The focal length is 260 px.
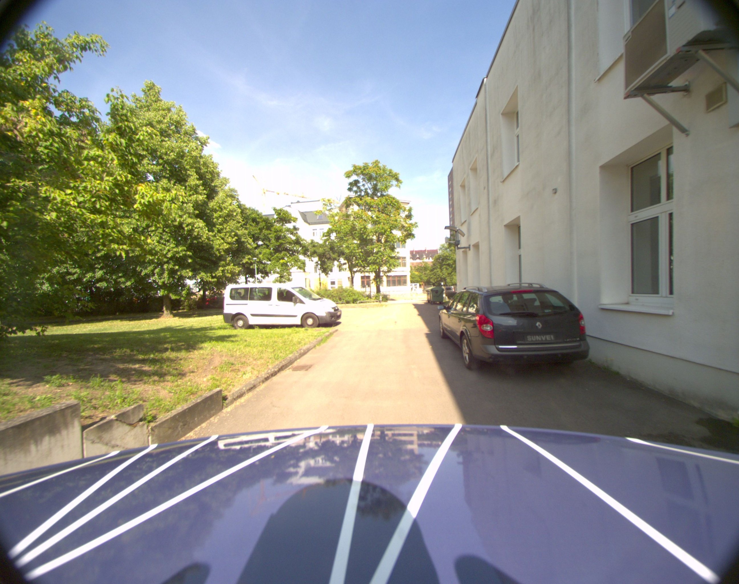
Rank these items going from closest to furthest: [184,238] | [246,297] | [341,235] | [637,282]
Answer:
[637,282]
[246,297]
[184,238]
[341,235]

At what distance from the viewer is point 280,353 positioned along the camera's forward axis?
254 inches

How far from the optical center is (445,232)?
1256cm

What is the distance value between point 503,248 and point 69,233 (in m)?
9.58

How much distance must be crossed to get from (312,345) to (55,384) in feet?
15.5

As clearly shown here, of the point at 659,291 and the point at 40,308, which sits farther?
the point at 40,308

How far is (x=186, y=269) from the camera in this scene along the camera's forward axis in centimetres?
1470

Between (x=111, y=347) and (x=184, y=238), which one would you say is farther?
(x=184, y=238)

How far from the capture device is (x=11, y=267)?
367cm

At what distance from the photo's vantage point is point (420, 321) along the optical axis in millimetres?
12137

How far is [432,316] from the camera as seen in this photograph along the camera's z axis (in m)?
13.9

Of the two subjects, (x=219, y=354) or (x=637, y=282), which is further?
(x=219, y=354)

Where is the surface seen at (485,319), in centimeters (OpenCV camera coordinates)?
(176, 38, 397)

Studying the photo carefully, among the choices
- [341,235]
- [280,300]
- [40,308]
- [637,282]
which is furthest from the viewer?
[341,235]

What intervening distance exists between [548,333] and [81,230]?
6.61 metres

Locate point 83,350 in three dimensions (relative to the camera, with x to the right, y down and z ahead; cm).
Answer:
(-612, 118, 553)

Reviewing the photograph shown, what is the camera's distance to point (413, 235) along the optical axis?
28.3 metres

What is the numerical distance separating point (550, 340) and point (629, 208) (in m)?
2.51

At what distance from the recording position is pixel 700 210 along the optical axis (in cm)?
276

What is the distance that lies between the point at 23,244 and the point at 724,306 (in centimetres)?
842

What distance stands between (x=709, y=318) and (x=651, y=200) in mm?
2527

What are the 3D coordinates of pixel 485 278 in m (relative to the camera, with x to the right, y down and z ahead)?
(4.28, -0.61, 9.73)

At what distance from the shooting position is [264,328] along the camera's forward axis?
1060 centimetres
